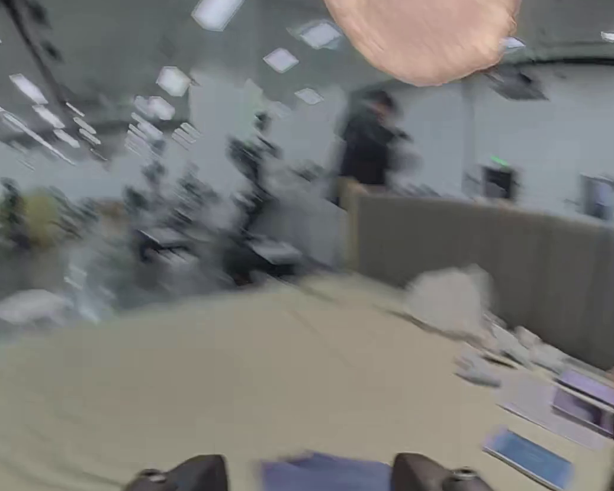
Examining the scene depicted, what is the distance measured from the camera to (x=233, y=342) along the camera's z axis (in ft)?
2.626

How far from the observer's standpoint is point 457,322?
0.825 meters

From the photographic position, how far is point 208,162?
5959 mm

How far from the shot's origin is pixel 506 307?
0.855m

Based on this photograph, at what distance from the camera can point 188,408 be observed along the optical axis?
527 millimetres

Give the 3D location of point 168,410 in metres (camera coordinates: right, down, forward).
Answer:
(-0.251, 0.285, 0.512)

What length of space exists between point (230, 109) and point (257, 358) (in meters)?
6.176

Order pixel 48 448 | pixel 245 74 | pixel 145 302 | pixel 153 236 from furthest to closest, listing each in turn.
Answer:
pixel 245 74 > pixel 153 236 > pixel 145 302 > pixel 48 448

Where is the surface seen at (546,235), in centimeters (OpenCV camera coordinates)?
(63.0, -5.6, 75.0)

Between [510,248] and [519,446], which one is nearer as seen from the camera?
[519,446]

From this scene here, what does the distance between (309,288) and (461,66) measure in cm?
114.1

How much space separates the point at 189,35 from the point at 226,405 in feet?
24.398

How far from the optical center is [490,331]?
801 mm

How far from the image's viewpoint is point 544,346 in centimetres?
70.1

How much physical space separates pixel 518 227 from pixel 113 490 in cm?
106.4

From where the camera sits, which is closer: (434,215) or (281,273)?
(434,215)

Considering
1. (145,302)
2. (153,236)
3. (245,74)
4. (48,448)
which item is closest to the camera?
(48,448)

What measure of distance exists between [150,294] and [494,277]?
292.8 centimetres

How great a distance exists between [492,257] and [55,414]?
114.8 centimetres

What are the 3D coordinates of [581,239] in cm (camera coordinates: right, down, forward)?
(68.8, -5.0, 66.7)

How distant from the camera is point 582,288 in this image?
665mm

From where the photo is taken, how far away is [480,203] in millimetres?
926

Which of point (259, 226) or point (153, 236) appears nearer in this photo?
point (259, 226)
